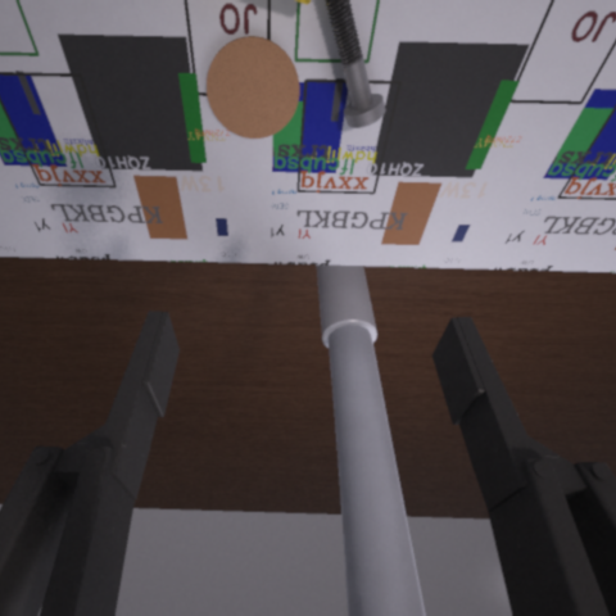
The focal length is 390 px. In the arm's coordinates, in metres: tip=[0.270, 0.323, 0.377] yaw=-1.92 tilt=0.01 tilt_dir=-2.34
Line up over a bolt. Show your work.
Bolt: at (353, 68)
Going straight down, the gripper lands at: (293, 65)
Offset right in the image ~ 0.052 m
Offset up in the image ~ 0.005 m
Image right, in the arm's axes = (cos(yaw), sin(yaw)) = (cos(-1.92), sin(-1.92)) = (-0.342, -0.940)
Image up, in the arm's axes = (-sin(yaw), cos(yaw)) = (0.940, -0.342)
Move = offset right * image right + offset up * image up = 0.052 * (-0.342, -0.940) + 0.005 * (0.940, -0.342) = (-0.013, -0.051) m
Goal = tip + move = (0.270, 0.323) + (-0.013, -0.051) = (0.257, 0.272) m
Distance to move = sqrt((-0.013)**2 + (-0.051)**2) = 0.053 m
Lined up already (within 0.02 m)? 0.053 >= 0.02, so no
